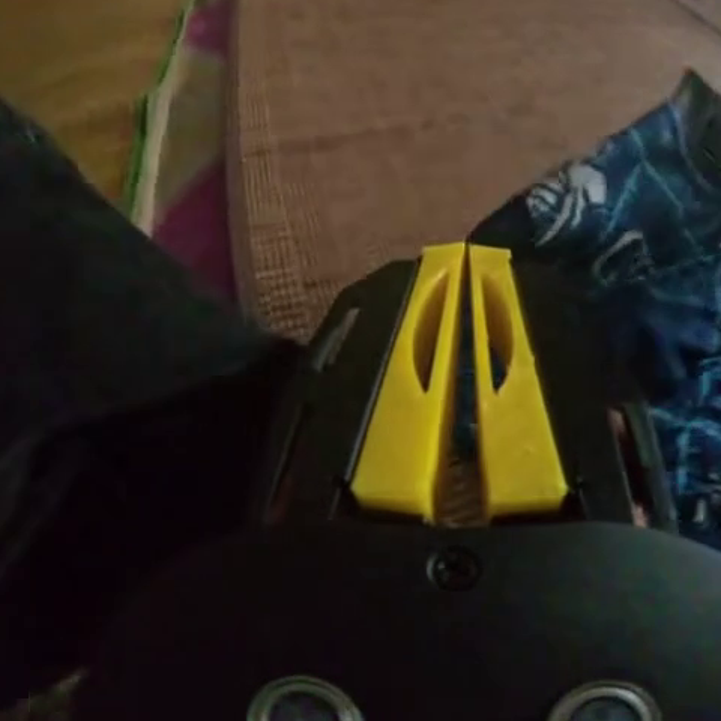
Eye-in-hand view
Input: Tell me how far it is between pixel column 287, row 14 and pixel column 380, row 424.
(A) 223.7 centimetres (B) 91.2 centimetres (C) 58.2 centimetres (D) 142.8 centimetres
Output: (C)
Input: whether pixel column 304, row 293 is farther from the viewer than pixel column 287, row 14
(A) Yes (B) No
Output: (B)
Input: camera to pixel column 380, row 424 distance pls
(A) 15.4 centimetres (B) 7.9 centimetres
Output: (B)
Input: how far away is pixel column 376, row 415 from the camera in this shot
(A) 16.8 centimetres (B) 8.1 centimetres
Output: (B)
Input: What's the range from the camera to pixel column 691, row 5?
(A) 82.8 centimetres (B) 53.8 centimetres
Output: (B)
Input: Please report the distance between the lens and pixel column 290, row 78.
(A) 24.0 centimetres (B) 37.3 centimetres
Output: (B)
Input: What is the depth value of pixel column 481, row 78?
(A) 24.4 centimetres (B) 15.8 centimetres (C) 37.8 centimetres
Output: (C)
